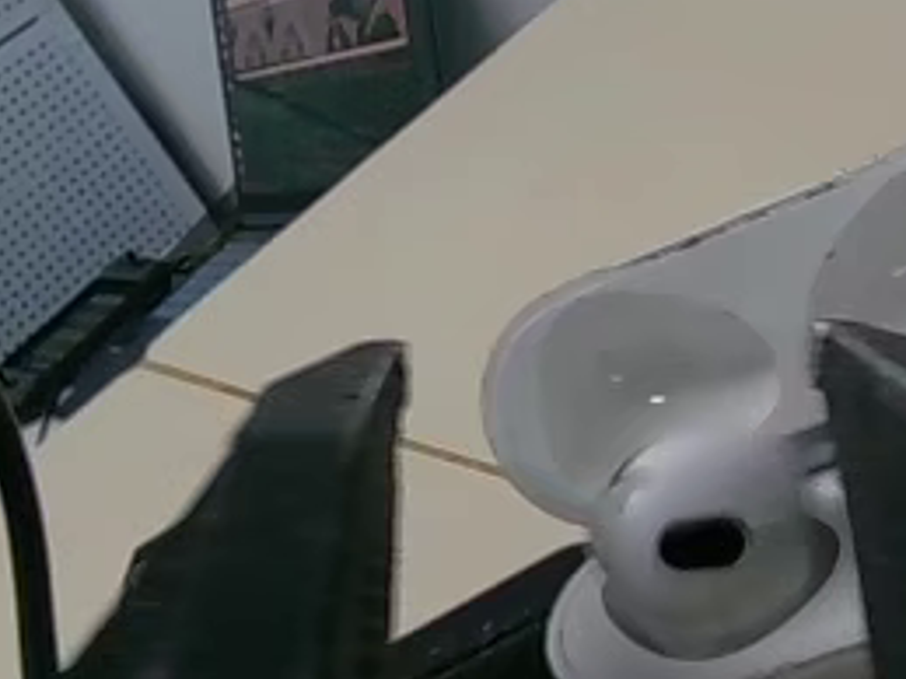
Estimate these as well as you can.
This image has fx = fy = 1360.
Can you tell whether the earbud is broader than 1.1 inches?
no
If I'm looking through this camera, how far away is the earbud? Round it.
4 inches.
